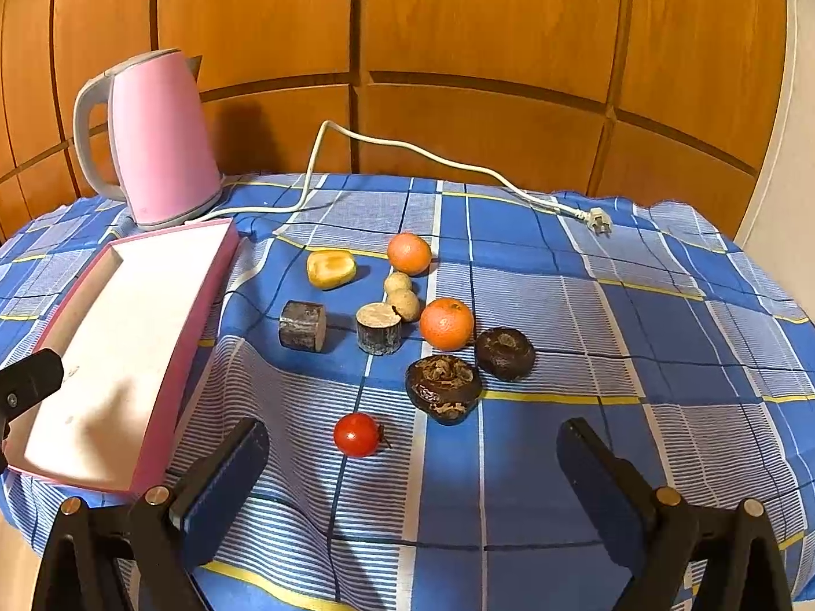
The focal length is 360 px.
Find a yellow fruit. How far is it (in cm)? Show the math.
Location: (331, 269)
Edge pixels: (307, 273), (356, 264)
Span in the image = sqrt((356 - 307)^2 + (273 - 264)^2) = 50 px
True span: about 4.4 cm
Depth = focal length * true span / span in the image = 360 * 4.4 / 50 = 31.7 cm
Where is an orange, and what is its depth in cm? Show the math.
Location: (447, 321)
Edge pixels: (426, 307), (468, 340)
Span in the image = sqrt((468 - 426)^2 + (340 - 307)^2) = 53 px
True span: about 3.8 cm
Depth = focal length * true span / span in the image = 360 * 3.8 / 53 = 25.8 cm
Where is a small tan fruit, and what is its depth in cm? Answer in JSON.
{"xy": [406, 304], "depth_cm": 27.4}
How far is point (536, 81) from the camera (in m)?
0.41
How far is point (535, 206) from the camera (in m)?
0.46
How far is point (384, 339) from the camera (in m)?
0.25
